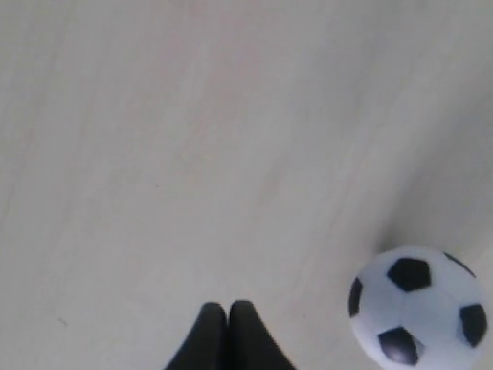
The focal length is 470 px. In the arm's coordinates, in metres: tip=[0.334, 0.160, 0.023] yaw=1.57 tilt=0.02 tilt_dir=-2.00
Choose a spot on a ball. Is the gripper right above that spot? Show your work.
Ball: pixel (416, 299)
Where the gripper would land: (229, 276)
Gap right in the image ≈ 0.046 m
Gap up in the image ≈ 0.011 m (as if seen from straight overhead; perspective puts the point's pixel below the landing spot)
Image right, in the arm's axes = (cos(yaw), sin(yaw)) = (cos(1.57), sin(1.57)) = (0.001, 1.000)
Image up, in the arm's axes = (-sin(yaw), cos(yaw)) = (-1.000, 0.001)
Move = gap right × image right + gap up × image up = 0.046 × (0.001, 1.000) + 0.011 × (-1.000, 0.001) = (-0.011, 0.046) m
New position = tip + move = (0.334, 0.160) + (-0.011, 0.046) = (0.323, 0.206) m
Distance to move = √((-0.011)² + 0.046²) = 0.047 m
Lined up (within 0.02 m)? 0.047 ≥ 0.02, so no
